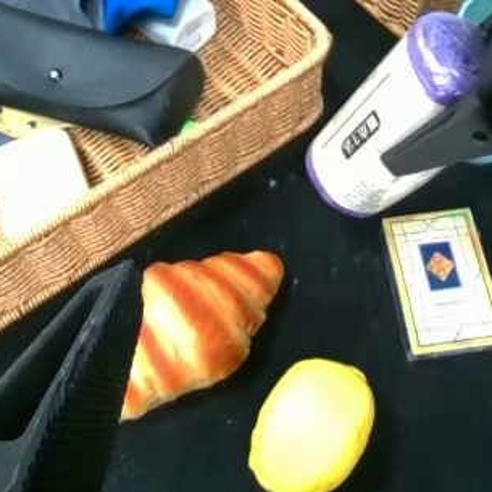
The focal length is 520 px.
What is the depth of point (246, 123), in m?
0.35
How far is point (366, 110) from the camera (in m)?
0.28
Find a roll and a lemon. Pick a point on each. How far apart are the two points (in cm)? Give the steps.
Roll: pixel (407, 105), depth ≈ 25.4 cm
Lemon: pixel (310, 428), depth ≈ 26.5 cm
Offset across the image ≈ 16.7 cm
Depth offset = 26.5 - 25.4 = 1.1 cm
Total distance = √(offset across the image² + depth offset²) = √(16.7² + 1.1²) = 16.7 cm
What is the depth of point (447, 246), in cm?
34.8
